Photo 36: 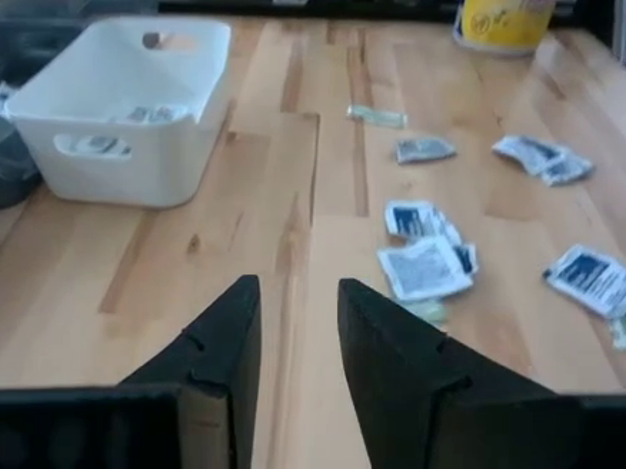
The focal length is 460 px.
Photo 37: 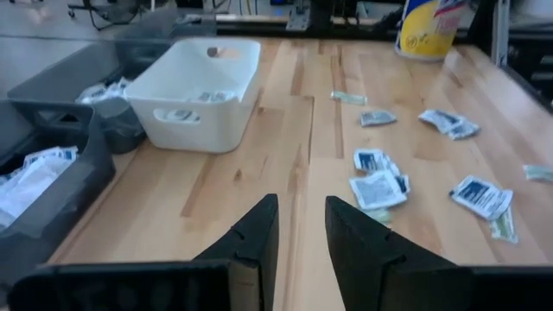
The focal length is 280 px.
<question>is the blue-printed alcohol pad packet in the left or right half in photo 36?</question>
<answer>right</answer>
